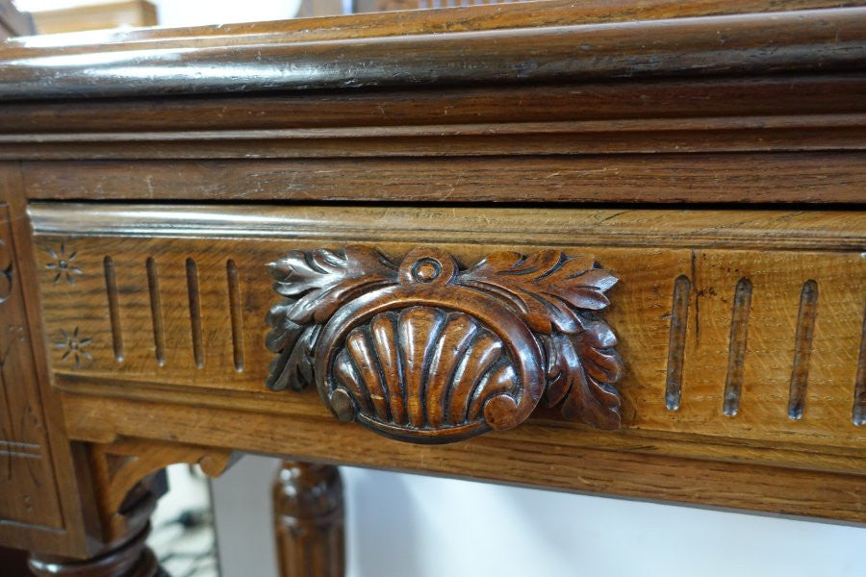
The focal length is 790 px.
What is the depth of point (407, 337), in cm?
34.6
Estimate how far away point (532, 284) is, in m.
0.350
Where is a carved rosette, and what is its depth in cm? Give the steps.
Pixel: (445, 338)
Edges: (269, 324), (616, 353)
Span in the image = sqrt((616 - 269)^2 + (353 - 324)^2) = 348 px
Actual span: about 15.5 cm
Depth = focal length * actual span / span in the image = 790 * 15.5 / 348 = 35.2 cm
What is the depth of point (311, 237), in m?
0.387
